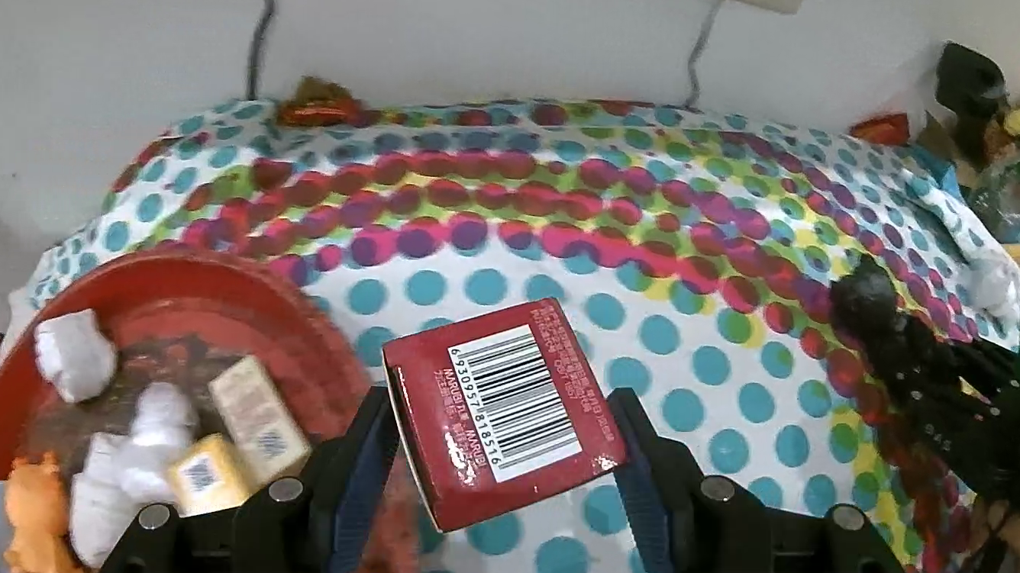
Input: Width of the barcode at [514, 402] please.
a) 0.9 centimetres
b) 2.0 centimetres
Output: b) 2.0 centimetres
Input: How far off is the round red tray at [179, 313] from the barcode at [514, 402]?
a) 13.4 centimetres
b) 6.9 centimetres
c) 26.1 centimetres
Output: c) 26.1 centimetres
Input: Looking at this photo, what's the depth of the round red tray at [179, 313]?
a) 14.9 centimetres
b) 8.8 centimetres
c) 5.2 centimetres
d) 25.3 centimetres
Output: d) 25.3 centimetres
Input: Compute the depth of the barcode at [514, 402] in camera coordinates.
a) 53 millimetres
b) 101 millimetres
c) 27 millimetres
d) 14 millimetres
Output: b) 101 millimetres
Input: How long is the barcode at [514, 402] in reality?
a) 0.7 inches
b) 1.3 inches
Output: b) 1.3 inches
